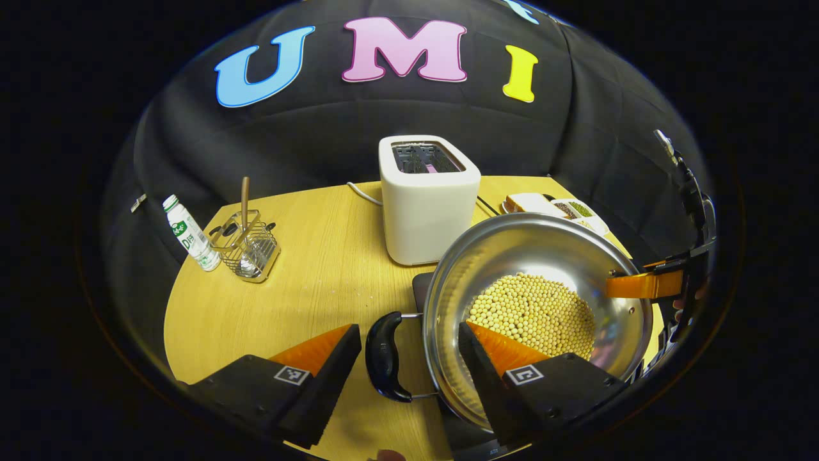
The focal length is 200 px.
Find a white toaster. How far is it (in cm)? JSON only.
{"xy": [430, 177], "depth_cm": 22.3}
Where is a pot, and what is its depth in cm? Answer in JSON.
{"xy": [535, 244], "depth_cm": 21.9}
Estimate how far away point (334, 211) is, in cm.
43.4
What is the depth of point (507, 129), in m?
0.585
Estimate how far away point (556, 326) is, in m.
0.169
